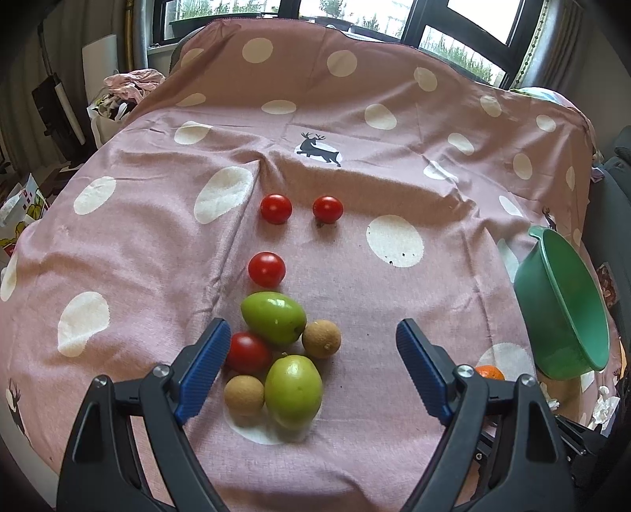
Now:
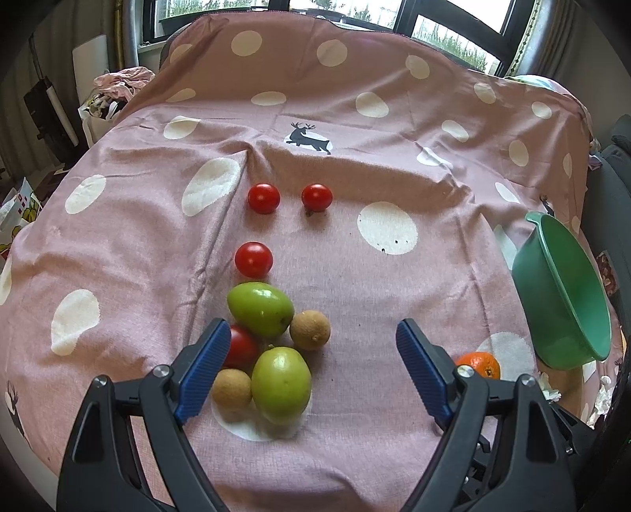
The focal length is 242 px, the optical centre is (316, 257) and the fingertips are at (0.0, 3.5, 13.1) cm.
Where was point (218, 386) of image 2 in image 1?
[232, 392]
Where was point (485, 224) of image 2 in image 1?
[489, 238]
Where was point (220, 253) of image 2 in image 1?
[234, 261]
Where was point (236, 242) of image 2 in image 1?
[249, 251]
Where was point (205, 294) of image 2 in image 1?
[219, 302]
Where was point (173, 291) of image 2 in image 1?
[188, 298]
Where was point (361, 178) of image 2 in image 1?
[371, 191]
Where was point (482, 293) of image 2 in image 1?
[485, 305]
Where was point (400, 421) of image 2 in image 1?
[405, 427]
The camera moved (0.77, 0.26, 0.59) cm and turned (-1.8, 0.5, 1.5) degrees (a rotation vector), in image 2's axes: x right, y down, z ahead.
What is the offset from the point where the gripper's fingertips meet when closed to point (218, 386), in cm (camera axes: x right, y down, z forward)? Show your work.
Match in image 1: (232, 392)
Lens distortion: too large to triangulate
Depth by eye ≈ 11.4 cm
Right of the camera ≈ -5.5 cm
Down from the camera ≈ 7.2 cm
Offset = (right, down, depth) − fingertips = (-5.5, 7.2, 11.4) − (0.0, 3.5, 13.1) = (-5.5, 3.7, -1.7) cm
Between the fingers? no
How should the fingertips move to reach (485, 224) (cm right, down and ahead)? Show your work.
Match in image 1: (489, 238)
Lens distortion: too large to triangulate
Depth by eye ≈ 22.8 cm
Right of the camera ≈ 19.5 cm
Down from the camera ≈ -3.9 cm
Offset = (right, down, depth) − fingertips = (19.5, -3.9, 22.8) − (0.0, 3.5, 13.1) = (19.5, -7.4, 9.7) cm
Between the fingers? no
